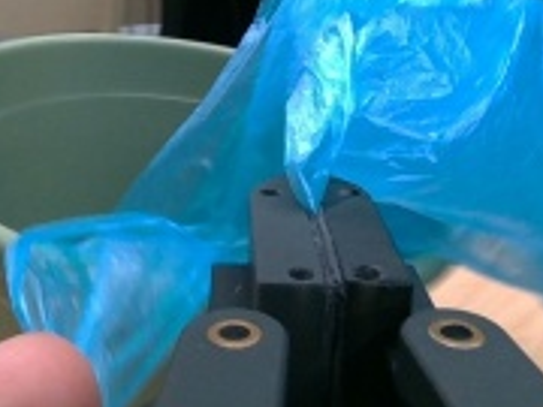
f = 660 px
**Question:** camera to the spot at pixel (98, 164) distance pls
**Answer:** About 34.7 cm.

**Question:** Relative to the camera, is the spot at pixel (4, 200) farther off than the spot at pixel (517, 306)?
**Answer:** no

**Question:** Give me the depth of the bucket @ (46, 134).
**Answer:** About 32.0 cm.

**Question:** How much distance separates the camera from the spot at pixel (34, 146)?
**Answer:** 31.6 cm from the camera.

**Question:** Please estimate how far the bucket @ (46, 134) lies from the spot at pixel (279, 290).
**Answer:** Just about 26.7 cm.

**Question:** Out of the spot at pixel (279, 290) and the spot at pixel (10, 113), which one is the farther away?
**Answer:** the spot at pixel (10, 113)

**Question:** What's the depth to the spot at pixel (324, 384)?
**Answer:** The spot at pixel (324, 384) sits about 8.5 cm away.

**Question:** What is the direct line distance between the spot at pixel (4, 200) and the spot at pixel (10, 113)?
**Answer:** Best guess: 4.2 cm.

